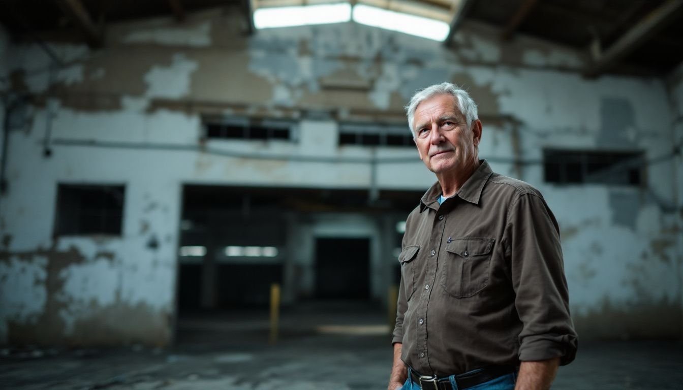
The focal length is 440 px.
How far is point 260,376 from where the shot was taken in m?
5.72

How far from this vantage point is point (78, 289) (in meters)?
7.73

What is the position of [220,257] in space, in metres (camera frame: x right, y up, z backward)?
(-4.70, -2.43, -17.11)

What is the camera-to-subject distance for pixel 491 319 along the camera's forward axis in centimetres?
146

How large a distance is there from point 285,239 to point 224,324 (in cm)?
660

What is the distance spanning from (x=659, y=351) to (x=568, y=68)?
5689 mm

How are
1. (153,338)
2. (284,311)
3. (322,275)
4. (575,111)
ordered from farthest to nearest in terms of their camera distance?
(322,275), (284,311), (575,111), (153,338)

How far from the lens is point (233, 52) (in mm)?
8789

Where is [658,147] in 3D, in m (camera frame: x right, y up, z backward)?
(6.62, 0.99, -9.22)

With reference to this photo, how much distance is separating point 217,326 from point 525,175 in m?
7.90

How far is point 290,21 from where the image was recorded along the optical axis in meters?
8.98

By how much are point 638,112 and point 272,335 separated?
902cm

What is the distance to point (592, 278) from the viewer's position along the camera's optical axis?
870 cm

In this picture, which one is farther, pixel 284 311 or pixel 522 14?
pixel 284 311

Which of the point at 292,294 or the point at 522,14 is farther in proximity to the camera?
the point at 292,294

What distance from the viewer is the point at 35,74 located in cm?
821

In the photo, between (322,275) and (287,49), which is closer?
(287,49)

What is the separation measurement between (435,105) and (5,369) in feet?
22.6

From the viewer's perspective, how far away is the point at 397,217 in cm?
1802

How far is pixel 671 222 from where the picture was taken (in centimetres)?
898

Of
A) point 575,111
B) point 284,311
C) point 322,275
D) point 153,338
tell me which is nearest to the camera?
point 153,338

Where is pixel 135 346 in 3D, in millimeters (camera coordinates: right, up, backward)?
(-3590, -2641, -7711)

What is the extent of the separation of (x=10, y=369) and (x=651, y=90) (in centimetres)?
1243
